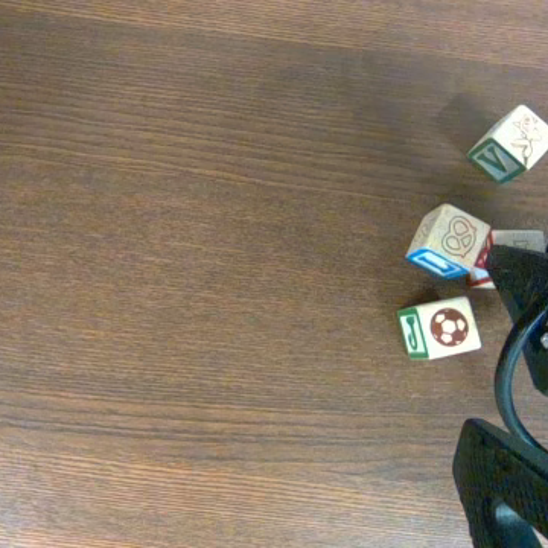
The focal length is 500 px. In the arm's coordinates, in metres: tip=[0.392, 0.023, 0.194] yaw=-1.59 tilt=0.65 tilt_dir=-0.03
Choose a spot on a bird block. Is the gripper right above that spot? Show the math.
Bird block: at (518, 139)
Going straight down, the gripper lands at: (211, 398)
Offset right in the image ≈ 0.181 m
Offset up in the image ≈ 0.153 m
Image right, in the arm's axes = (cos(yaw), sin(yaw)) = (cos(-1.59), sin(-1.59)) = (-0.019, -1.000)
Image up, in the arm's axes = (-sin(yaw), cos(yaw)) = (1.000, -0.019)
Move = offset right × image right + offset up × image up = 0.181 × (-0.019, -1.000) + 0.153 × (1.000, -0.019) = (0.150, -0.184) m
Target = tip + move = (0.392, 0.023) + (0.150, -0.184) = (0.542, -0.161) m
Distance to move = √(0.150² + (-0.184)²) = 0.237 m
Lined up (within 0.02 m)? 0.237 ≥ 0.02, so no
